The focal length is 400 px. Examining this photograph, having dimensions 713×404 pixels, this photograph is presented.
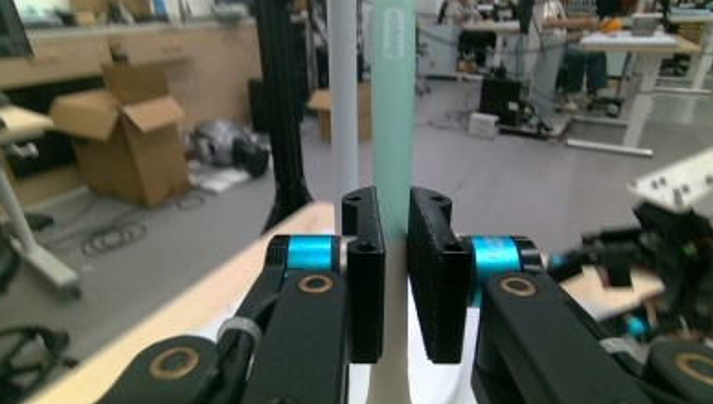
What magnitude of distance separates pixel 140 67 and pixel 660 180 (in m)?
2.28

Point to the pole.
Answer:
[342,94]

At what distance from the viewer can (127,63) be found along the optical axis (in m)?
2.30

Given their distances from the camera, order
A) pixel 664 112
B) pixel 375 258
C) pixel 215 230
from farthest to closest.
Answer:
pixel 664 112 → pixel 215 230 → pixel 375 258

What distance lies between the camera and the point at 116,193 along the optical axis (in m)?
2.08

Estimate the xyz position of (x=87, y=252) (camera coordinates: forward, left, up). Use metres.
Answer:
(1.650, 1.124, -0.212)

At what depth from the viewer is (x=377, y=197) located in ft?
0.33

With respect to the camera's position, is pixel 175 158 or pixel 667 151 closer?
pixel 175 158

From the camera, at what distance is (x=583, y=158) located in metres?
2.53

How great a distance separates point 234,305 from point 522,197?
191.2 centimetres

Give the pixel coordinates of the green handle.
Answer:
(392,94)

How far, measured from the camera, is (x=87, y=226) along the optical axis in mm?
1848

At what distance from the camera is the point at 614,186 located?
7.071ft

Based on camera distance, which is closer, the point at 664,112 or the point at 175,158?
the point at 175,158

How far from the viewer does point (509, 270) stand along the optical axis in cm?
7.4

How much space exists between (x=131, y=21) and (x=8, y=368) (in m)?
2.18

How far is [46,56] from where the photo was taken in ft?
6.61

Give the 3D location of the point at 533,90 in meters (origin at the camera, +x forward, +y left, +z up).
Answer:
(3.050, -1.359, 0.851)

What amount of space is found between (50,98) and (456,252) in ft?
8.68
